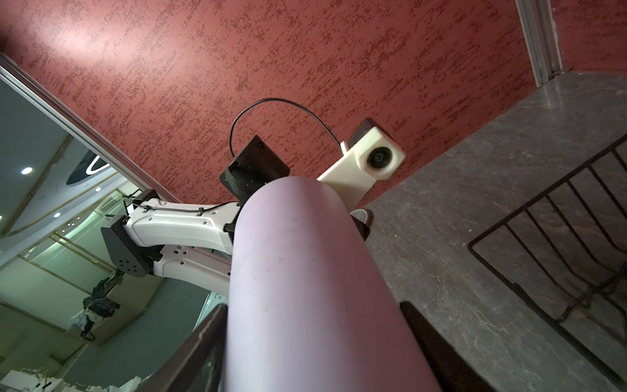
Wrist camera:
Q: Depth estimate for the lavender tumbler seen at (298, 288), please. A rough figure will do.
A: Approximately 7 centimetres
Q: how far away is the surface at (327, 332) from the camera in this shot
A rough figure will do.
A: Approximately 6 centimetres
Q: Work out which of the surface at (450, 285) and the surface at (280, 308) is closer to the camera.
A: The surface at (280, 308)
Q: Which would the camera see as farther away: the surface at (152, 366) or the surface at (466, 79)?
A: The surface at (152, 366)
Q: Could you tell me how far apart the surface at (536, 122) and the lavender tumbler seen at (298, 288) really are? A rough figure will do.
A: Approximately 63 centimetres
